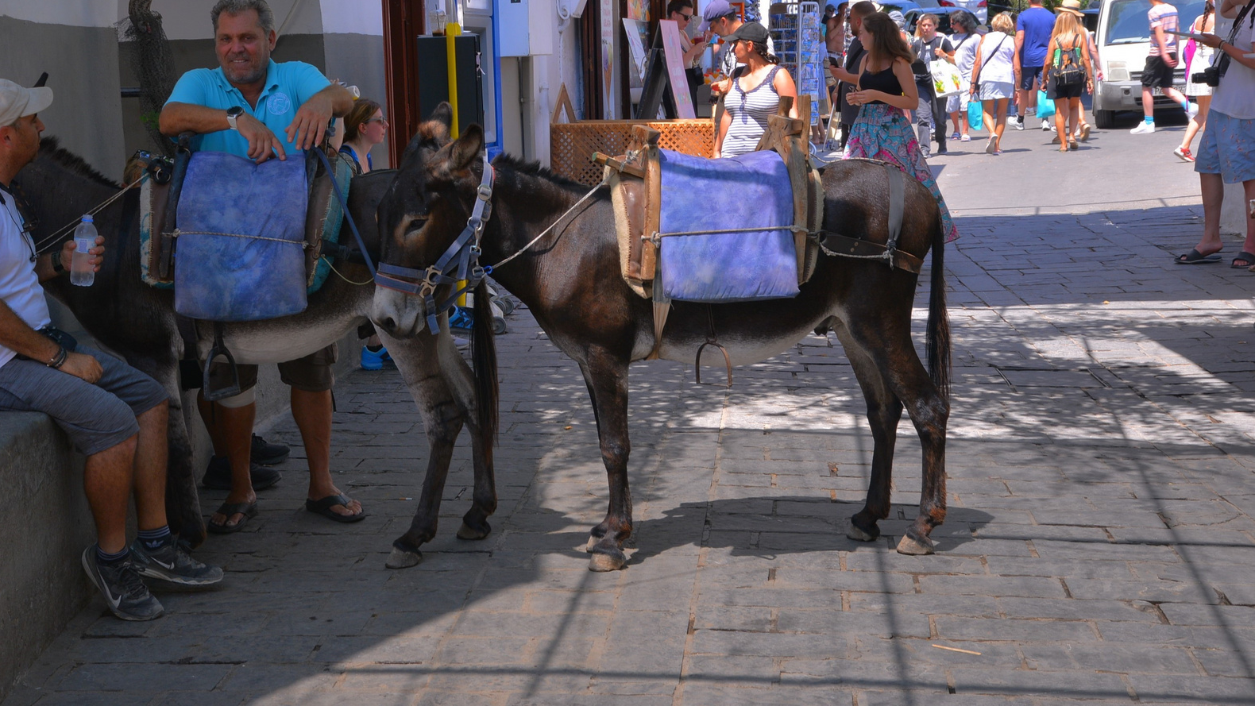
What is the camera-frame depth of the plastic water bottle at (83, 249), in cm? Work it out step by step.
Edge pixels: (88, 214), (81, 286)
Real size parallel to the image plane ≈ 22.2 cm
Size in the image = √((88 - 81)² + (286 - 214)²) = 72 px
Focal length ≈ 1300 px
Distance = focal length × real size / size in the image = 1300 × 22.2 / 72 = 400.8 cm
